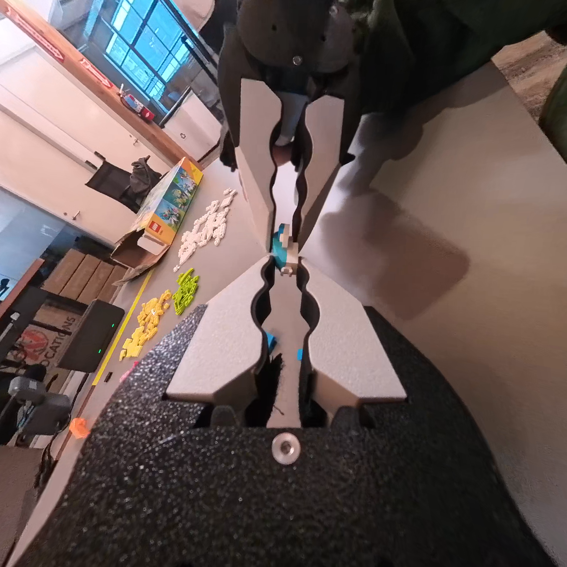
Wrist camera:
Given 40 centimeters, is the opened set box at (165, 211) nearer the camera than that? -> no
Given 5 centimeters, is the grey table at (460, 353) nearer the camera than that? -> no
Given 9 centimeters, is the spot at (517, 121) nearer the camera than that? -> no
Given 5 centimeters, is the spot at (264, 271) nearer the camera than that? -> no
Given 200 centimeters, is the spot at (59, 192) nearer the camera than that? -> no
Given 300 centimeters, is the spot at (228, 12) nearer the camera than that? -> yes
